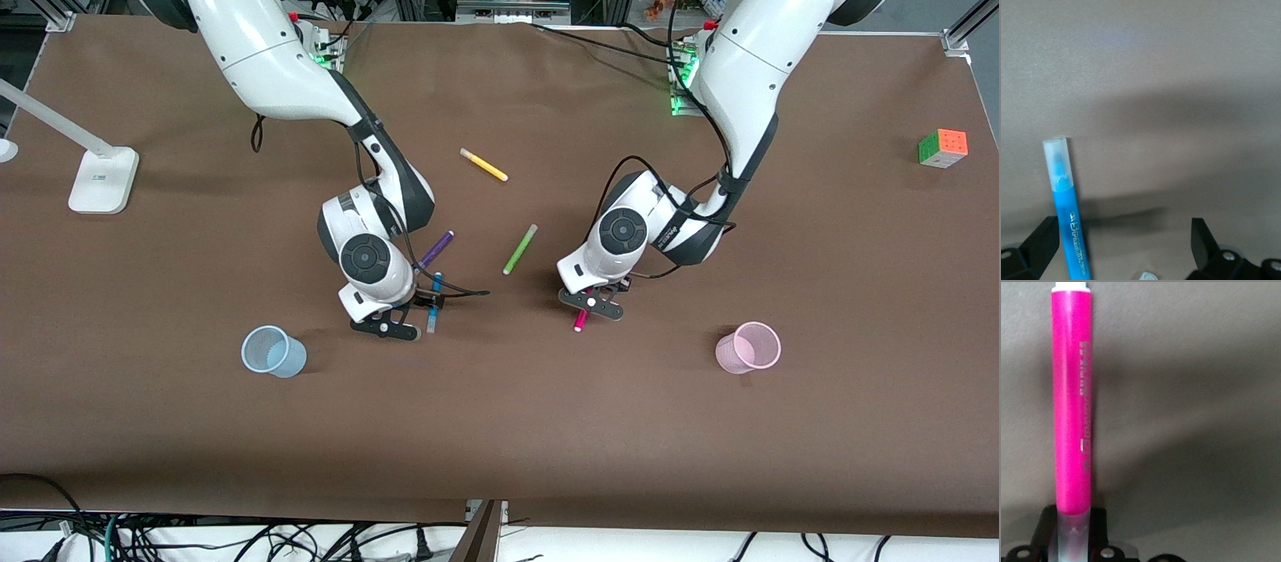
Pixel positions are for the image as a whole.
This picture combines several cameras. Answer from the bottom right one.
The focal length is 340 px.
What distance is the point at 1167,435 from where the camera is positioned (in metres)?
0.149

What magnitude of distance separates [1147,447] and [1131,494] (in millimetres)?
24

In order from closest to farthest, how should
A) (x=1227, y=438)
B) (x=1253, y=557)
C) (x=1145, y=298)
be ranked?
(x=1145, y=298) < (x=1227, y=438) < (x=1253, y=557)

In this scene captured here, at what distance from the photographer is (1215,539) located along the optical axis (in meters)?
0.168

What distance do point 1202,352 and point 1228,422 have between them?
3.3cm

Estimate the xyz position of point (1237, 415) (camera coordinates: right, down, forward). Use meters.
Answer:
(0.041, -0.003, 0.150)

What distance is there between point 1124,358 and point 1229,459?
0.066 meters

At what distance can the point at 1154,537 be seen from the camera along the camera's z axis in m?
0.164

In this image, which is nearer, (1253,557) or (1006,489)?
(1006,489)

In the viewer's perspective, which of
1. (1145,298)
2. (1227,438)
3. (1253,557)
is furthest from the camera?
(1253,557)

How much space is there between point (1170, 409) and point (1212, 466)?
0.034m

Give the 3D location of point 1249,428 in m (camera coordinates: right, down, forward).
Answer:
(0.046, 0.002, 0.153)

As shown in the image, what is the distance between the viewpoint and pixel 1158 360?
0.138 m

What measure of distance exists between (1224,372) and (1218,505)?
62 millimetres

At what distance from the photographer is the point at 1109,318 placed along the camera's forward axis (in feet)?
0.428

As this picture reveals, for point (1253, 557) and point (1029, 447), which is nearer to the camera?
point (1029, 447)

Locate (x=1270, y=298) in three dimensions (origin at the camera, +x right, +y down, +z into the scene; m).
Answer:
(0.051, -0.049, 0.137)

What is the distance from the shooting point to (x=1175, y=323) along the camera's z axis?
0.135m

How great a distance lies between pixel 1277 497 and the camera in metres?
0.165

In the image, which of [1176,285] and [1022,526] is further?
[1022,526]

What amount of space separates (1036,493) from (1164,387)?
75 mm

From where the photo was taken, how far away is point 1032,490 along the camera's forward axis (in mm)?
149

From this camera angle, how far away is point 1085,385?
0.126 meters
